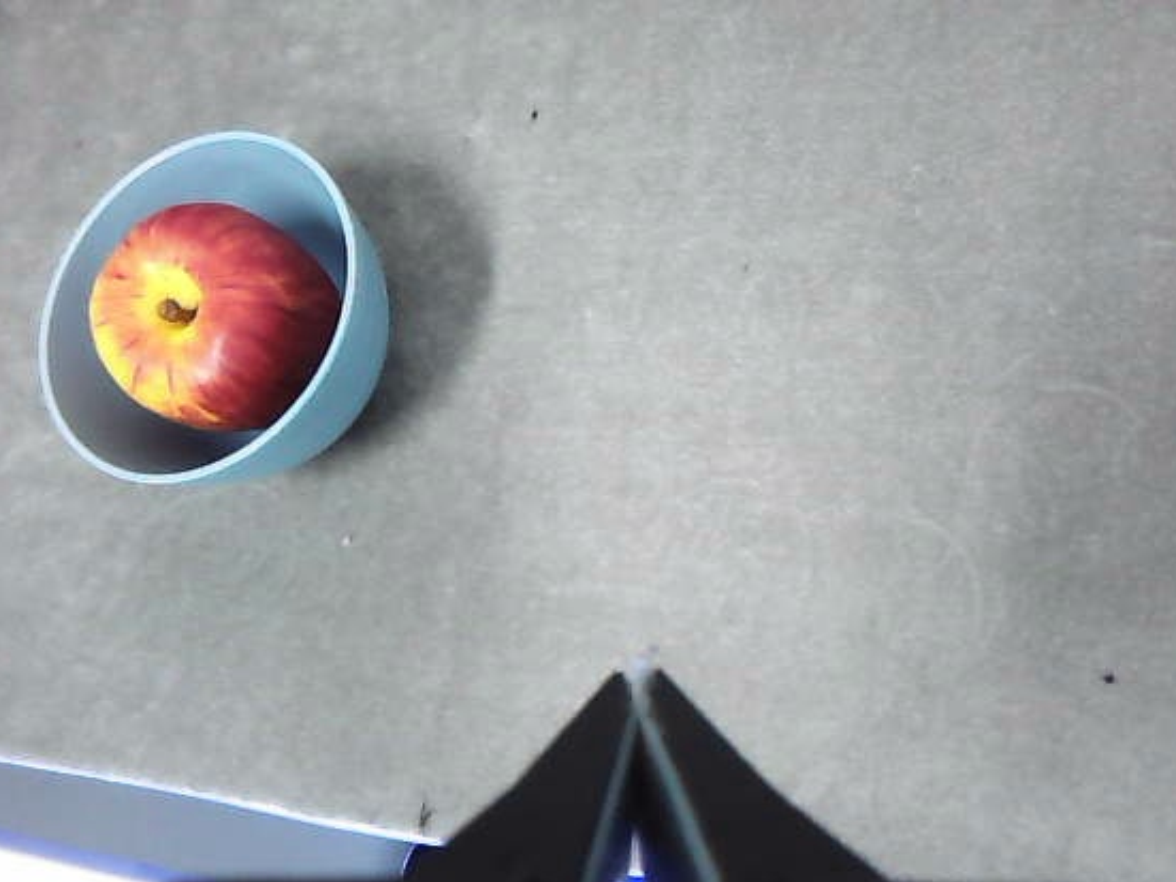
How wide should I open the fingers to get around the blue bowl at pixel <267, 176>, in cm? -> 11.8 centimeters
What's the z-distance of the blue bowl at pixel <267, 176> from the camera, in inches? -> 13.1 inches
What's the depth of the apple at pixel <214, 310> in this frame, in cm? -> 30.1 centimeters
